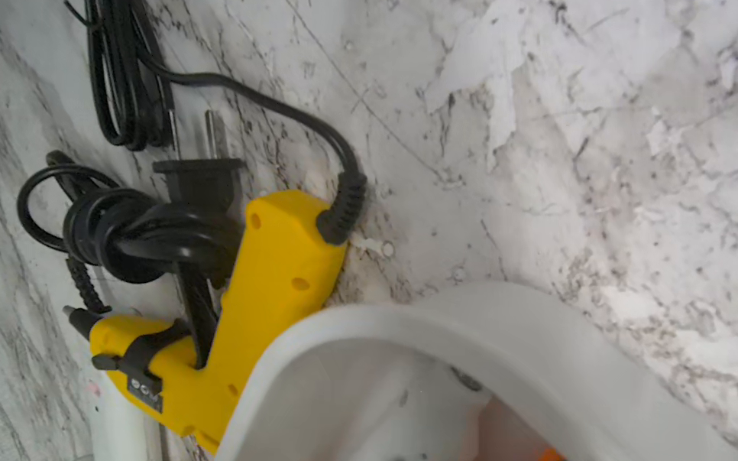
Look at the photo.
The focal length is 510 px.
Input: Can you tell how far point <148, 351> is from the camera (cm)? No need to be exact. Reply in plain English.
Output: Relative to the camera, point <148, 351> sits at a depth of 20 centimetres.
Input: Can you see whether point <665, 312> or point <65, 345> is farther from the camera? Reply in plain English.
Output: Ranking point <665, 312> and point <65, 345> by depth, the farther comes out as point <65, 345>.
Input: Point <637, 121> — depth (cm)? No need to be exact. Reply in plain English.
Output: Relative to the camera, point <637, 121> sits at a depth of 12 centimetres.
